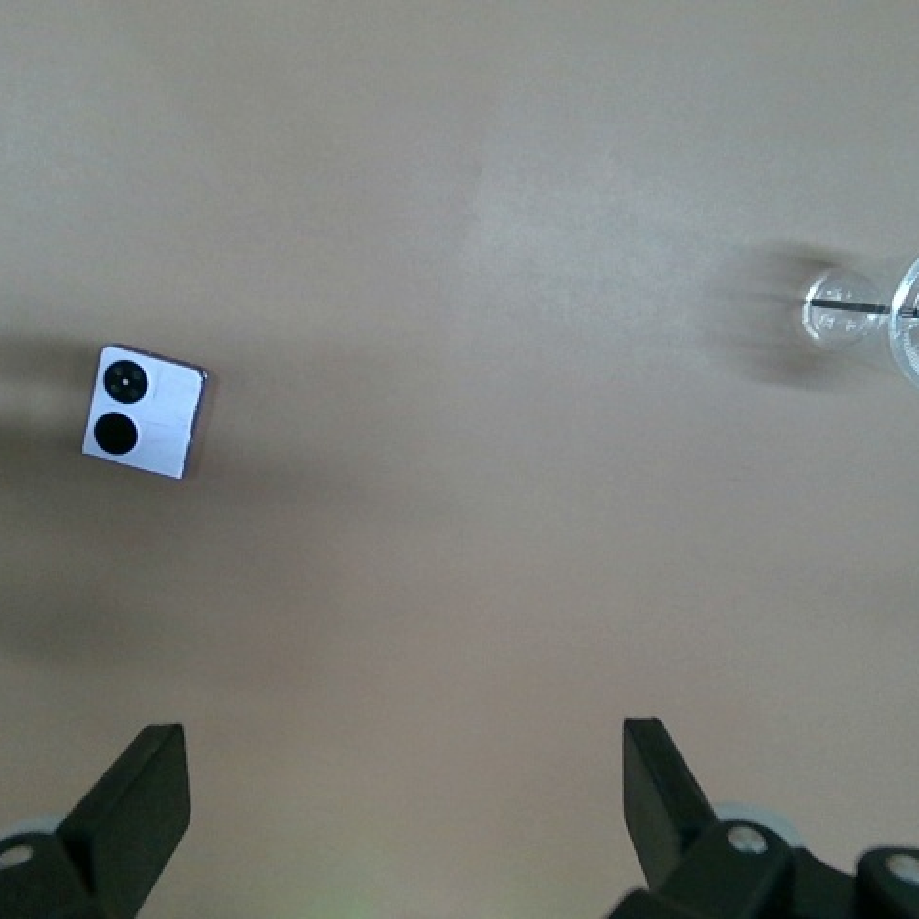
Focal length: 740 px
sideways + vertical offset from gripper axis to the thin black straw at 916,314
27.6 cm to the right, then 11.3 cm up.
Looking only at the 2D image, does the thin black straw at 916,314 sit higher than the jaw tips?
Yes.
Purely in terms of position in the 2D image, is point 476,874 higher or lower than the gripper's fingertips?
Lower.
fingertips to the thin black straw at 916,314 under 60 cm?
Yes.
